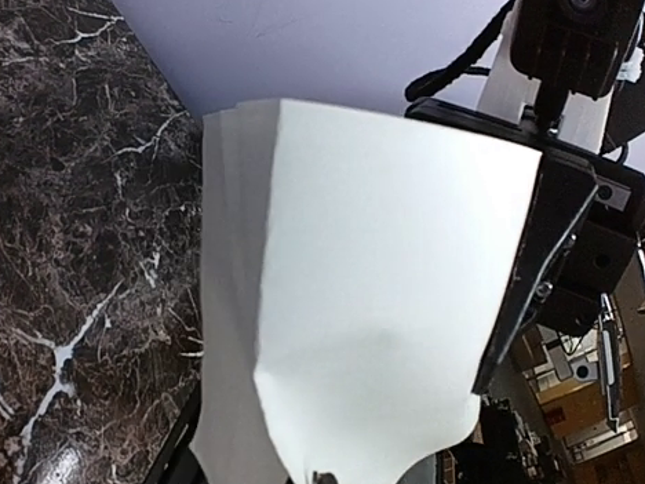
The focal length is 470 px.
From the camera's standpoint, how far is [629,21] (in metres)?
0.104

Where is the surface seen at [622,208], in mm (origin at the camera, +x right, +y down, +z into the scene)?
(114, -12, 155)

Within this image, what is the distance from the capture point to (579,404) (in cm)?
489.0

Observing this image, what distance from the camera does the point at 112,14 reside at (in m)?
0.568

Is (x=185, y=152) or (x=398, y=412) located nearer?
(x=398, y=412)

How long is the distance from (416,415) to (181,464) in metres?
0.328

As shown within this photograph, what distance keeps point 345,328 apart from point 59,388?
0.978 ft

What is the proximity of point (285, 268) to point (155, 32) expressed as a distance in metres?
0.736

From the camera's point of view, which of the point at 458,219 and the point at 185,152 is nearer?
the point at 458,219

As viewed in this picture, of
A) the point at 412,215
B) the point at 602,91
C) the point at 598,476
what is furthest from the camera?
the point at 598,476

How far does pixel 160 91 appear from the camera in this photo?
59.9 cm

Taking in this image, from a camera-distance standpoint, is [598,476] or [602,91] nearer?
[602,91]

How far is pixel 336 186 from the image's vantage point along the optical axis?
72mm

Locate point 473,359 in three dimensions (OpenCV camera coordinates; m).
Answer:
(0.034, 0.026, 0.101)

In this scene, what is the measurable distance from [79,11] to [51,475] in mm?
534

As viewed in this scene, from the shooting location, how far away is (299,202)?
0.071 meters

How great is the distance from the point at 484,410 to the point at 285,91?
3.532 m

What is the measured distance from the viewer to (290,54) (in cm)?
66.2

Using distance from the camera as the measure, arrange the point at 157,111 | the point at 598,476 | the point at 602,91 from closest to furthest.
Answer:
the point at 602,91, the point at 157,111, the point at 598,476

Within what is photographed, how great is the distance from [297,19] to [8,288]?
53.5cm

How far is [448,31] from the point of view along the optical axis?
24.02 inches

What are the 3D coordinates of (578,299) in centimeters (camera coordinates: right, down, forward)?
(10.0, 2.2, 16.6)

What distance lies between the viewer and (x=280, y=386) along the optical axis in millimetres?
80
